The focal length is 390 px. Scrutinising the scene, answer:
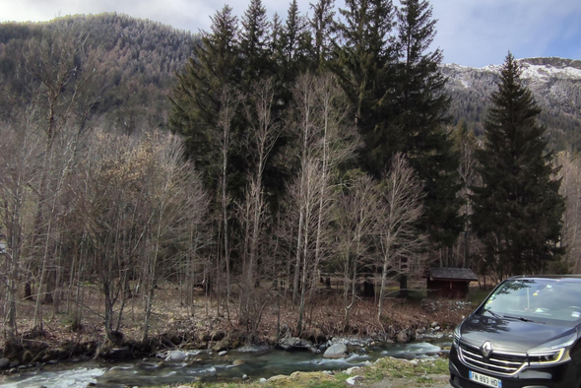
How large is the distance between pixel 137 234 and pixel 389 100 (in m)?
18.4

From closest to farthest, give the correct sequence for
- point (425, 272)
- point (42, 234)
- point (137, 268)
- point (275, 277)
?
point (42, 234), point (137, 268), point (275, 277), point (425, 272)

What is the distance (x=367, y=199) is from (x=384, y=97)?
8.22 meters

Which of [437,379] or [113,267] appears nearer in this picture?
[437,379]

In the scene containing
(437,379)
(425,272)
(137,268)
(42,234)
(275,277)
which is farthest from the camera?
(425,272)

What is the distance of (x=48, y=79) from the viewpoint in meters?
17.8

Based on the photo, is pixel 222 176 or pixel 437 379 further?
pixel 222 176

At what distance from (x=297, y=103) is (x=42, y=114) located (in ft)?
43.7

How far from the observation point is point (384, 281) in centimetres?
2175

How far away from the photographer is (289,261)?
2014cm

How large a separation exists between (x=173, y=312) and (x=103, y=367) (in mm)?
7410

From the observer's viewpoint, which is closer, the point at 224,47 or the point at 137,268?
the point at 137,268

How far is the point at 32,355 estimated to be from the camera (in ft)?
43.9

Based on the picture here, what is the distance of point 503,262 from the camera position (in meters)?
30.2

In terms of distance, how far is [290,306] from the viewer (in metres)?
22.2

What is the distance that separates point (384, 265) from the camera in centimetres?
2054

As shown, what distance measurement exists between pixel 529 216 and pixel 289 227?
18.7 metres

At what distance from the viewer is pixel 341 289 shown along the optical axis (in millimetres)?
24869

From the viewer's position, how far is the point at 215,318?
765 inches

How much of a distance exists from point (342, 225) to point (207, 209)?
8.01 metres

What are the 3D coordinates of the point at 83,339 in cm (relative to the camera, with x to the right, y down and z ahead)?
(-843, 591, 1520)

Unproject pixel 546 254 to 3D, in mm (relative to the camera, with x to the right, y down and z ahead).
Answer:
(18092, 4343, 29695)

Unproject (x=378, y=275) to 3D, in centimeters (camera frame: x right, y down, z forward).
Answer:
(487, 456, 2246)
